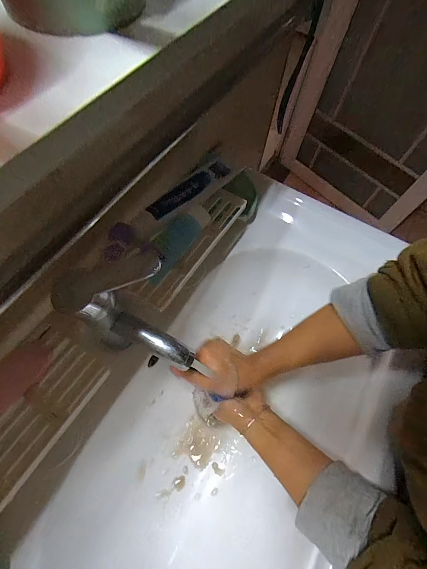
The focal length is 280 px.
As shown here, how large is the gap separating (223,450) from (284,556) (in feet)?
0.492

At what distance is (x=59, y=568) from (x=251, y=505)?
0.846ft

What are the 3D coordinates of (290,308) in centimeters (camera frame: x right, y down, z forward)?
(14.6, 4.5, 52.8)

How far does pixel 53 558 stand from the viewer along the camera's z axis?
31.8 centimetres

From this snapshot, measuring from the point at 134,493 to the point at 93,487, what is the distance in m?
0.061

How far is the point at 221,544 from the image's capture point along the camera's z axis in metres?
0.387

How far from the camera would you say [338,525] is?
255 mm

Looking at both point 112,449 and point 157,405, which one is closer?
point 112,449

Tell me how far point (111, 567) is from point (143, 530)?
5.2cm

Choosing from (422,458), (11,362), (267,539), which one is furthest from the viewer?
(267,539)

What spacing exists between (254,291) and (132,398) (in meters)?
0.285

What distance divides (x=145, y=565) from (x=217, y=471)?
0.147 metres

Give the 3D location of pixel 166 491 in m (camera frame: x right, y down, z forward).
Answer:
(-0.073, 0.321, 0.424)

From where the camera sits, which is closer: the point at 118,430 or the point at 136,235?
the point at 136,235

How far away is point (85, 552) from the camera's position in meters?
0.339

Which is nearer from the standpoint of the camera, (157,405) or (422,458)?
(422,458)

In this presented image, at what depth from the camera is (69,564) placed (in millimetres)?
323

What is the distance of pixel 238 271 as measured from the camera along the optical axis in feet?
1.692

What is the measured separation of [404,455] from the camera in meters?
0.249

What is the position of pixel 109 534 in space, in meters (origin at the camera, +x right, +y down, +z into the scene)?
(-0.140, 0.336, 0.365)

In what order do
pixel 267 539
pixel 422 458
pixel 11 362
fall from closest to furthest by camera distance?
pixel 422 458 < pixel 11 362 < pixel 267 539

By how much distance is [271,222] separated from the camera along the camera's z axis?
1.676ft

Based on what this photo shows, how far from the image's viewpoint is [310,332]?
0.347 meters
